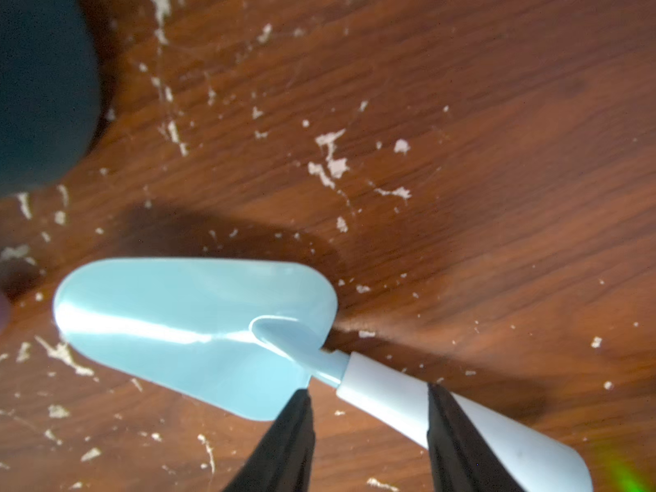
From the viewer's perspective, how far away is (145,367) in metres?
0.14

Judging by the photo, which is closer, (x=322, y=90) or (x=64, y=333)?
(x=322, y=90)

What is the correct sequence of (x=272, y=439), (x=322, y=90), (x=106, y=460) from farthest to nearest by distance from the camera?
(x=106, y=460)
(x=322, y=90)
(x=272, y=439)

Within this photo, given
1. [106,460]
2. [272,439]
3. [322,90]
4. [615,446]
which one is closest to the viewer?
[272,439]

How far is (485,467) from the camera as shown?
2.24 inches

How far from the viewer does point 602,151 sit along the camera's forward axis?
0.10 metres

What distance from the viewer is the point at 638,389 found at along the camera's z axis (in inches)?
4.63

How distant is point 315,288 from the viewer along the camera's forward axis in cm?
12.0

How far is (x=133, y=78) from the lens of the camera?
0.11 m

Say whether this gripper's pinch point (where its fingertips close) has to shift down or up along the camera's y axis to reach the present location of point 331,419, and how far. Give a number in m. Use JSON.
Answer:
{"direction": "down", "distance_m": 0.030}

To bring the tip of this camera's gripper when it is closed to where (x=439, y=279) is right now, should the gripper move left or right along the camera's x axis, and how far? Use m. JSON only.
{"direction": "right", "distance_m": 0.035}

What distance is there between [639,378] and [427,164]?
0.456 feet

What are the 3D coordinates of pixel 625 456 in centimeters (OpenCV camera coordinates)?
(15.1, 10.0, 12.6)

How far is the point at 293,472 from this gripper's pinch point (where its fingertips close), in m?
0.03

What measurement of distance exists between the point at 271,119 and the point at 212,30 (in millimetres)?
34

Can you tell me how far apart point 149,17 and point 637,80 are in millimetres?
179

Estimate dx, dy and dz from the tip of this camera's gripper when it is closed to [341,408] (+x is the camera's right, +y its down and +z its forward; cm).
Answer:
(-0.6, 2.3, 4.2)

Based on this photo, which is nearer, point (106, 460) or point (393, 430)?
point (393, 430)

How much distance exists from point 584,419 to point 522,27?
16.6 centimetres

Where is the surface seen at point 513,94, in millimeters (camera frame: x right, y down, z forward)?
(69, -52, 96)

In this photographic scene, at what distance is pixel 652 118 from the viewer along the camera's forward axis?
9.2cm

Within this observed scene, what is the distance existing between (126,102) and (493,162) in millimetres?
144

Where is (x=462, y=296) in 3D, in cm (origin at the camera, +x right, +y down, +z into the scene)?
(6.0, 2.1, 11.7)

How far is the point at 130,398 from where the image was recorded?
0.15m

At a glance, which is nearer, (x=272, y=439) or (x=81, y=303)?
(x=272, y=439)

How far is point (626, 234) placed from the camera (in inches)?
4.02
